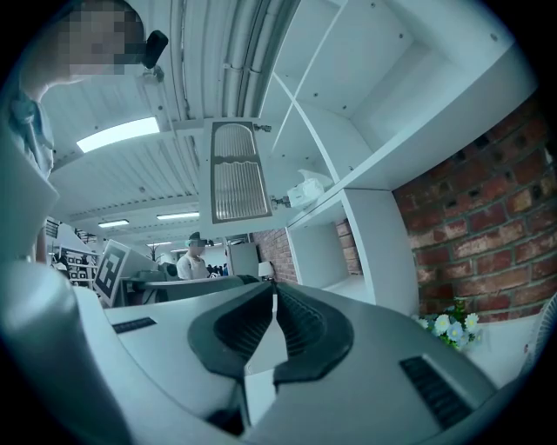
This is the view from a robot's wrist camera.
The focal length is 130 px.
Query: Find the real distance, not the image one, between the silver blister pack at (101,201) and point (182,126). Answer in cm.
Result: Not in the image
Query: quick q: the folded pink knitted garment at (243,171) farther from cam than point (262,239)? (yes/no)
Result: No folded pink knitted garment visible
